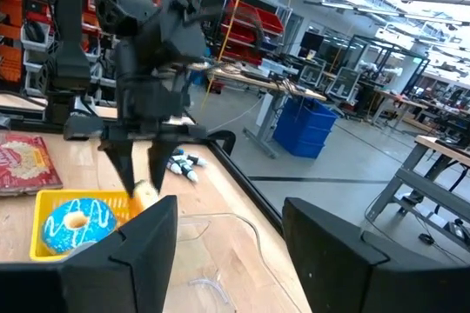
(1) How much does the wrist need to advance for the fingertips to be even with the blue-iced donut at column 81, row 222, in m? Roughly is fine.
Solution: 0.19m
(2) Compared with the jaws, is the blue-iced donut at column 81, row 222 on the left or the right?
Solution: left
